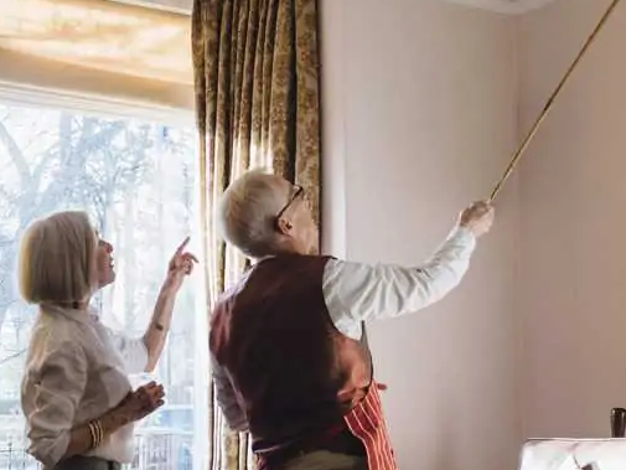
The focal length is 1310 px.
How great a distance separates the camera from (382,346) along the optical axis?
4.32m

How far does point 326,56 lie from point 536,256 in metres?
1.00

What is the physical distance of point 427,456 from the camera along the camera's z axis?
14.3 ft

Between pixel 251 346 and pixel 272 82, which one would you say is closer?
pixel 251 346

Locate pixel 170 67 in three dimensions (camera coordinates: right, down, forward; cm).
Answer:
(-51, -60, 473)

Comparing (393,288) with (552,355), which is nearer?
(393,288)

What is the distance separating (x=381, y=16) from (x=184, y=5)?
2.56 ft

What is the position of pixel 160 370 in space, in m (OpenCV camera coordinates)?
(-0.54, 0.48, 4.66)

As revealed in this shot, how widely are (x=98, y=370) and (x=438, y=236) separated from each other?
176cm

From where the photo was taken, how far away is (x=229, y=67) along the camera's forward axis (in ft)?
15.1

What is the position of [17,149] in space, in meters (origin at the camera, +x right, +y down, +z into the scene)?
(-0.99, -0.29, 4.48)

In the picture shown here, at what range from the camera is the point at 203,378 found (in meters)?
4.66

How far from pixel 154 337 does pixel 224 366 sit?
0.78 metres

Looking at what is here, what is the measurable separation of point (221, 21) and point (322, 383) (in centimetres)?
223

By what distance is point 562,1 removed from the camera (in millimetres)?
4517

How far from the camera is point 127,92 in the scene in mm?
4618

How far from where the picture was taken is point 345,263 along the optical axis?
2.77 metres

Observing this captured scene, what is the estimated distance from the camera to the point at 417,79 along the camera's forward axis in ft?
14.7

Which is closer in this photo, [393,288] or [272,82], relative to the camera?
[393,288]

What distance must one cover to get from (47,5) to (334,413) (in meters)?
2.37

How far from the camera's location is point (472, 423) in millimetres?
4487
